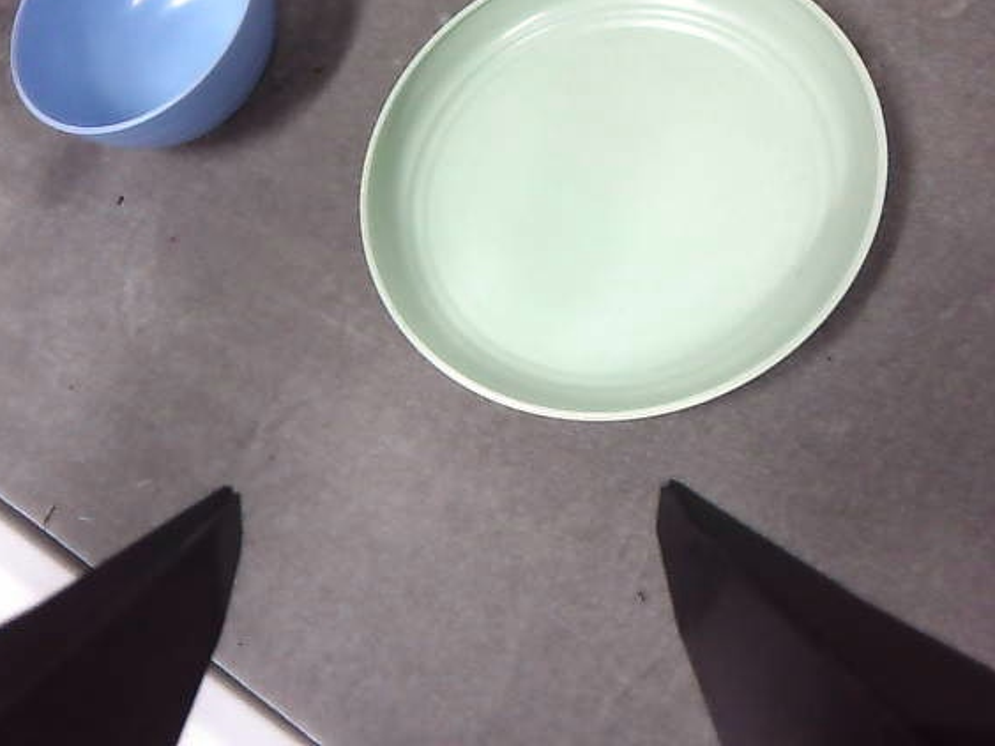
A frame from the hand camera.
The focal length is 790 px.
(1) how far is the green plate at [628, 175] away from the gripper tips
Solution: I'd put it at 23.8 cm.
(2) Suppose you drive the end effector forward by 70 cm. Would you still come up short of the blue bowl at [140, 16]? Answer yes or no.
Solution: no
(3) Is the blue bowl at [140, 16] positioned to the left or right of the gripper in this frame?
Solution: Pretty sure it's left.
